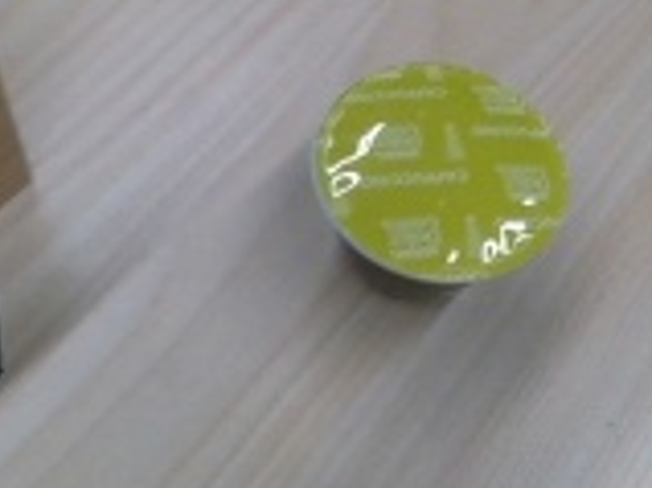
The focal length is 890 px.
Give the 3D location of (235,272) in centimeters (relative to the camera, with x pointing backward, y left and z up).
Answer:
(-21.0, 2.1, -0.6)

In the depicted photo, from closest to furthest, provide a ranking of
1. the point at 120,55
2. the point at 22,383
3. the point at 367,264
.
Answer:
the point at 22,383 → the point at 367,264 → the point at 120,55

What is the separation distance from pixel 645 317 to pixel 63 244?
13.9 cm

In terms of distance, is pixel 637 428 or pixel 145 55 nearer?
pixel 637 428

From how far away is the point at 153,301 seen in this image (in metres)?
0.20

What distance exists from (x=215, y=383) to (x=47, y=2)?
4.72 inches

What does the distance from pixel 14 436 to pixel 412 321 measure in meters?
0.09

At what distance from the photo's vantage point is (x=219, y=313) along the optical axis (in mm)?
205

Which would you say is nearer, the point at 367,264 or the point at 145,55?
the point at 367,264

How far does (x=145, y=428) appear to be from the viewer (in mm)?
192

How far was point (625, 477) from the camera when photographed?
19.8 cm

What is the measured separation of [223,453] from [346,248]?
2.22 inches

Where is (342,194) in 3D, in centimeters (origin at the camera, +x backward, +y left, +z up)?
(-18.3, -0.3, 1.0)

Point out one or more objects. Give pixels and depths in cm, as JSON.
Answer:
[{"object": "yellow-green foil lid", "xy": [440, 174], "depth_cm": 18.6}]

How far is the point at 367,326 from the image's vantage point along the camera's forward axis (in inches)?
8.18

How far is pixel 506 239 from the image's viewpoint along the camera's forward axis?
0.18 meters

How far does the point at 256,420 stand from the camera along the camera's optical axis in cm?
19.5

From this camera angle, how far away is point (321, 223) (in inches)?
8.61
